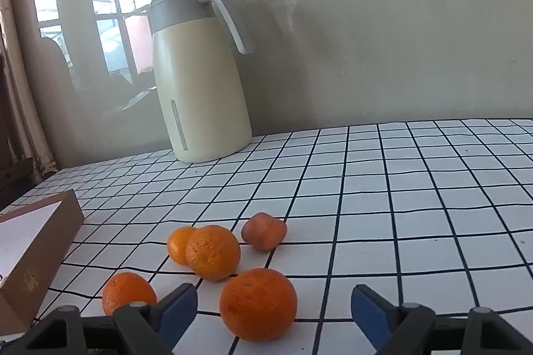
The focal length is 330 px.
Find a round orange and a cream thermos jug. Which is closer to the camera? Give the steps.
Round orange: at (259, 301), depth ≈ 16.5 cm
Cream thermos jug: at (198, 83), depth ≈ 43.5 cm
Comparison: 16.5 < 43.5
Closer to the camera: round orange
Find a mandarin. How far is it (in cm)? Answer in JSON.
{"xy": [125, 287], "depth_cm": 19.3}
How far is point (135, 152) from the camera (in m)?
0.680
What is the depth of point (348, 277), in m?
0.211
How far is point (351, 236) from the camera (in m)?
0.252
